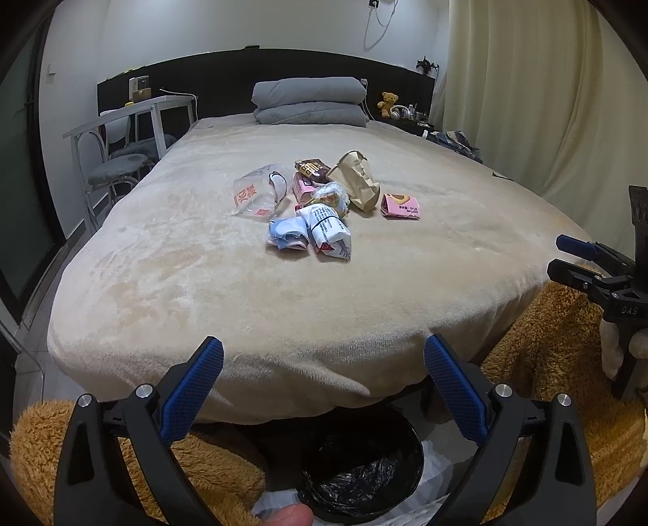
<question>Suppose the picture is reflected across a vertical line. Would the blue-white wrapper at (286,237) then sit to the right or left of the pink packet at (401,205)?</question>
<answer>right</answer>
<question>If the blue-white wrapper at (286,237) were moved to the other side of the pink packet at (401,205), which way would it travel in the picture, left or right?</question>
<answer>right</answer>
